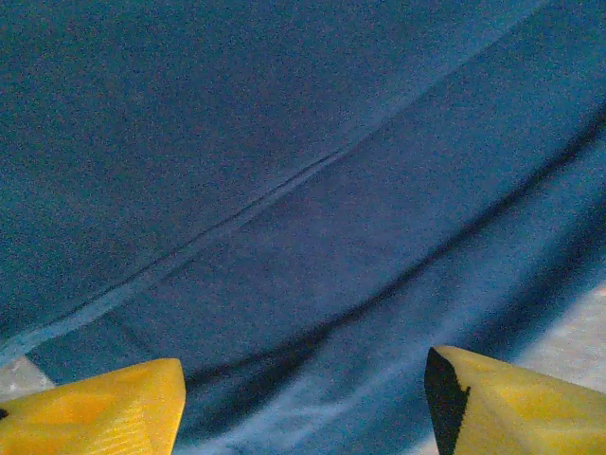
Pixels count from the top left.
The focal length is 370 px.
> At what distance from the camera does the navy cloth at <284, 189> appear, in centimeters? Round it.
Around 13 centimeters.
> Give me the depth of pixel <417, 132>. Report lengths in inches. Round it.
Around 5 inches.
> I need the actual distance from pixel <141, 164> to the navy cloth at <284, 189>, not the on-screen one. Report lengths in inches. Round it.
Around 2 inches.
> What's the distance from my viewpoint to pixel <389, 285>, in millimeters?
Around 158 millimeters.
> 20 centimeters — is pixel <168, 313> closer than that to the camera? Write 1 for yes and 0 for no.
1
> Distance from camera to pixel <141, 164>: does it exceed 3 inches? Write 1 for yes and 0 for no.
1
